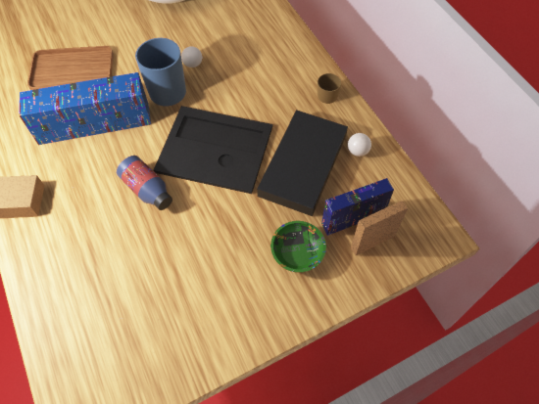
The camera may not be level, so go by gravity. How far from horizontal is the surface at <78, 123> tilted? 90 deg
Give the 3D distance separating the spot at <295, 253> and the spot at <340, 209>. 4 inches
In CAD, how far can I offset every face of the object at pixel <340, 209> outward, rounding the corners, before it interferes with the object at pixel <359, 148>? 4 inches
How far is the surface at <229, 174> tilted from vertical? 90 deg
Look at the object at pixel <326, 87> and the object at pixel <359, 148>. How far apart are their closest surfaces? 4 inches
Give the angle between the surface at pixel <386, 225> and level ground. 90 deg
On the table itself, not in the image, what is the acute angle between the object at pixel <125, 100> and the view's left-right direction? 13 deg
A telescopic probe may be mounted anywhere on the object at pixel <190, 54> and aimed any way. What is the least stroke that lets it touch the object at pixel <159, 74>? 1 inch
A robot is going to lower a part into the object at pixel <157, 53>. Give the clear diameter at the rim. 3 inches
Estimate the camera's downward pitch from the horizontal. 62 deg
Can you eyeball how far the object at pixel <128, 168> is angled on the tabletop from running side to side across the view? 46 deg
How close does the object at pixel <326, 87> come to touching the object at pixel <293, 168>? 2 inches
